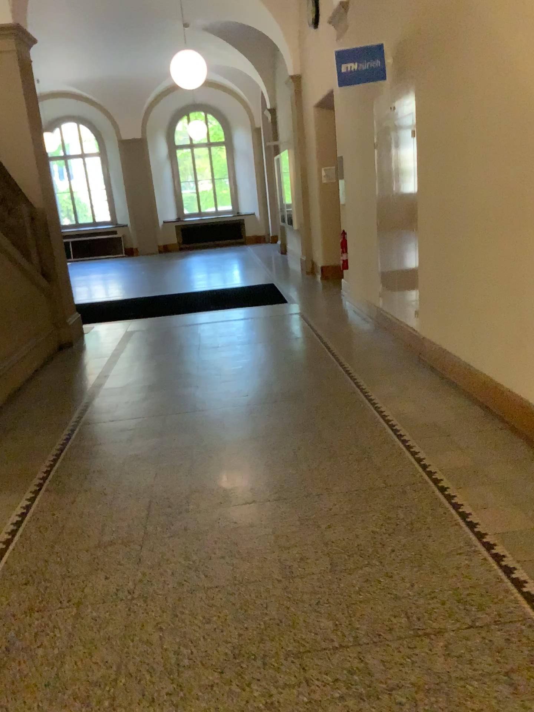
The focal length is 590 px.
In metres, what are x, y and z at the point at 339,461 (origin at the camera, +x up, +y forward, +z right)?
(-0.62, 3.26, 0.40)

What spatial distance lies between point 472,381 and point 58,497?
8.65 feet

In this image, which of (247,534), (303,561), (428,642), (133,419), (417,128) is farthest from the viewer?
(417,128)

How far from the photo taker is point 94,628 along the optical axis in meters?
2.15

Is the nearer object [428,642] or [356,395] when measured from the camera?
[428,642]

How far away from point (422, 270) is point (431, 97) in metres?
1.26

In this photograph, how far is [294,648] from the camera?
197 centimetres

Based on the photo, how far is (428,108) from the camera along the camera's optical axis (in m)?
4.27

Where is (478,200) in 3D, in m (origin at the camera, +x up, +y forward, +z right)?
(0.90, 3.62, 1.30)

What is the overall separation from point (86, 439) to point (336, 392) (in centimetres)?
177

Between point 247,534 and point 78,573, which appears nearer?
point 78,573

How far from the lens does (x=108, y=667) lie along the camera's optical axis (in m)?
1.97

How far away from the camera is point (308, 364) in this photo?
499 centimetres

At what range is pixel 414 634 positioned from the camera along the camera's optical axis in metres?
1.98

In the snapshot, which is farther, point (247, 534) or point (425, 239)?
point (425, 239)

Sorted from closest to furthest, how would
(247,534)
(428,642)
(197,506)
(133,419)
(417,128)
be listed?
(428,642)
(247,534)
(197,506)
(133,419)
(417,128)

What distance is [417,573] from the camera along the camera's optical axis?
2283 mm

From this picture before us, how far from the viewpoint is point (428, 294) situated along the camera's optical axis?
467 centimetres

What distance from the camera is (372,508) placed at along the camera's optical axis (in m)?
2.76

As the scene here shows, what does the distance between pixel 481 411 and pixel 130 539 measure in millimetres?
2298

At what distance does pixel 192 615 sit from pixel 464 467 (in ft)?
5.27

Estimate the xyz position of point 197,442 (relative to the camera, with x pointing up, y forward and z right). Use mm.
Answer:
(-587, 3699, -426)

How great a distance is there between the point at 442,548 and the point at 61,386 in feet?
11.8
